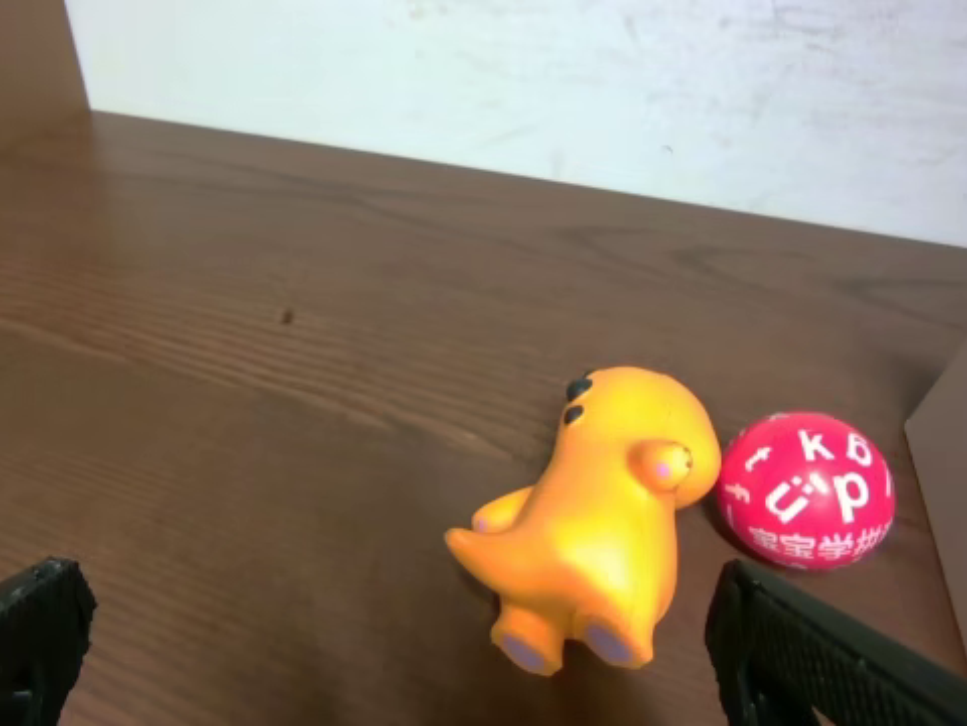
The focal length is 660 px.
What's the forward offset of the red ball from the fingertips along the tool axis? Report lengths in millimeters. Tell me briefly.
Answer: The red ball: 131 mm.
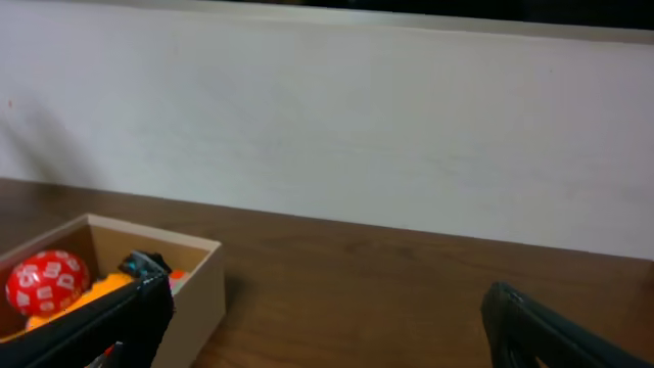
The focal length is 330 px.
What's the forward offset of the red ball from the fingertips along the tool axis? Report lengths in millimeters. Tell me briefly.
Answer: The red ball: 170 mm.
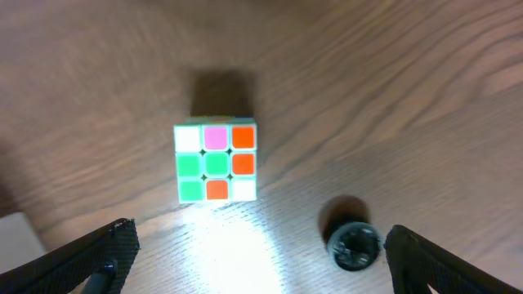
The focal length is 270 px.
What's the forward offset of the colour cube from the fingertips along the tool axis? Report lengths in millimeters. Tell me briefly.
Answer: The colour cube: 93 mm.
